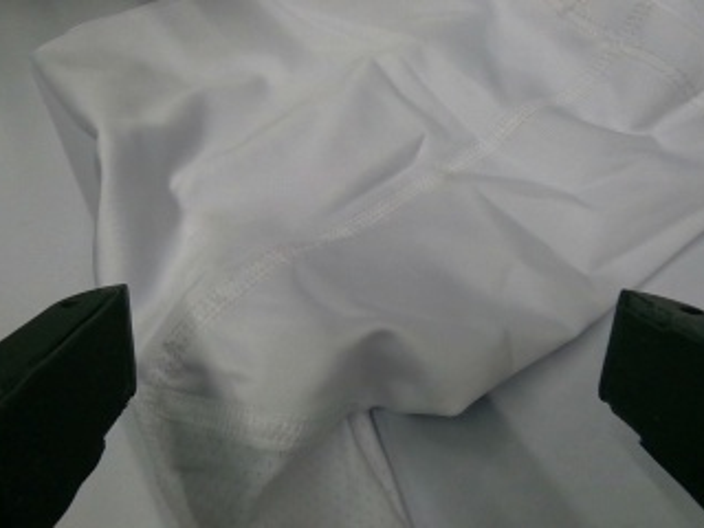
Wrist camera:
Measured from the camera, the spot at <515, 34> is 185 mm away.
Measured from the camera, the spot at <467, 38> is 187 mm away.
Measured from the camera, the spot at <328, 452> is 118 mm away.
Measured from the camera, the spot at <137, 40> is 210 mm away.
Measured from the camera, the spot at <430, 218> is 151 mm away.
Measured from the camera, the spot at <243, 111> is 183 mm away.
